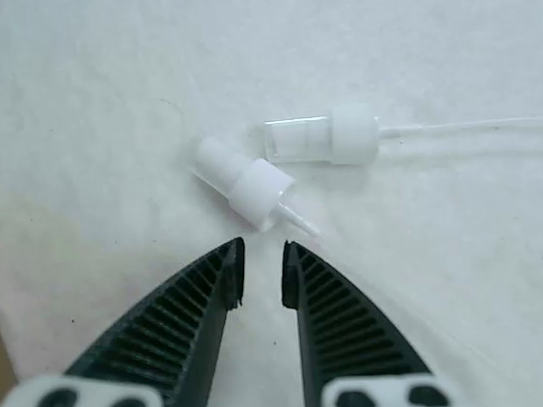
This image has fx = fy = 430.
As seen in the photo, which lies farther from the camera: pixel (238,96) or pixel (533,261)?
Answer: pixel (238,96)
Depth ordering question: pixel (53,389) in front of pixel (327,179) relative to the camera? (Y/N)
Answer: Y
Find the distance between pixel (81,347) and the camera. (in cm)
Answer: 16.8cm
distance pixel (533,261) and pixel (354,172)
(in cm)
Answer: 7.3cm
